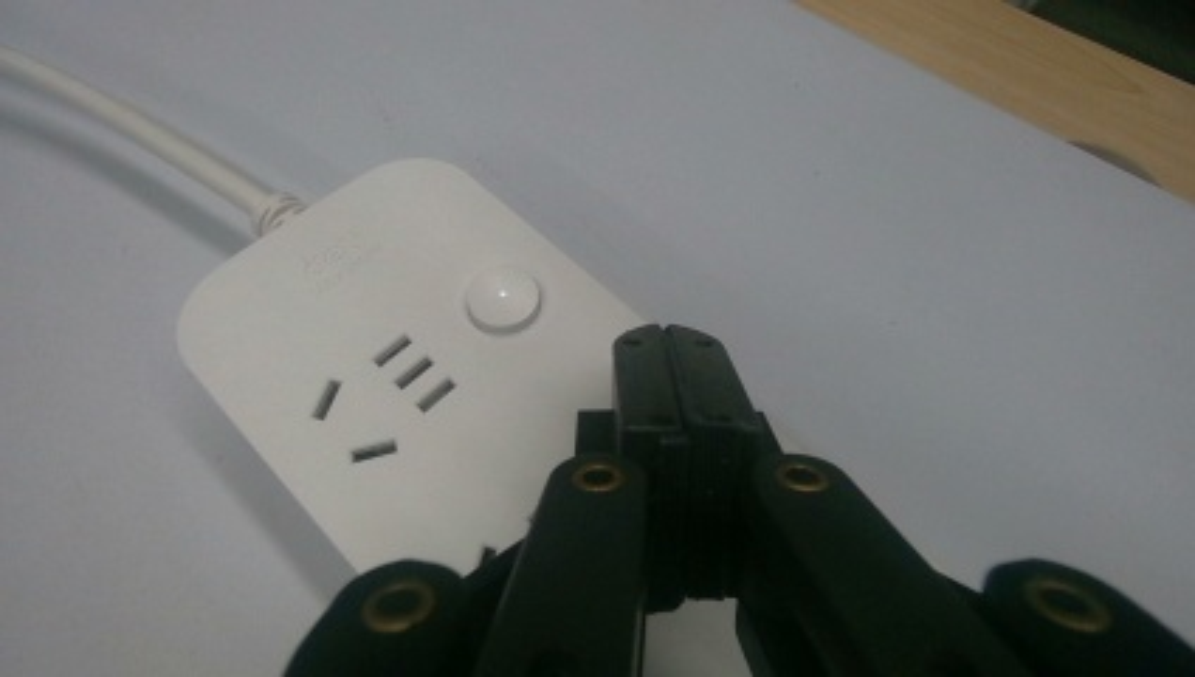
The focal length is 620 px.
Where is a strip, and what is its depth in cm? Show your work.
Pixel: (381, 382)
Opposite edges: (277, 478), (554, 246)
Span in the image = √((554 − 277)² + (478 − 246)²) = 361 px
Actual span ≈ 6.6 cm
Depth = focal length × actual span / span in the image = 620 × 6.6 / 361 = 11.3 cm
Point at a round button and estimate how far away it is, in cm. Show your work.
Pixel: (505, 297)
Opposite edges: (466, 300), (539, 300)
Span in the image = 539 − 466 = 73 px
Actual span ≈ 1.4 cm
Depth = focal length × actual span / span in the image = 620 × 1.4 / 73 = 11.9 cm
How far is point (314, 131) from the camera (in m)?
0.18
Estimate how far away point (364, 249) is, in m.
0.12
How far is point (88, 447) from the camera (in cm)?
13.3
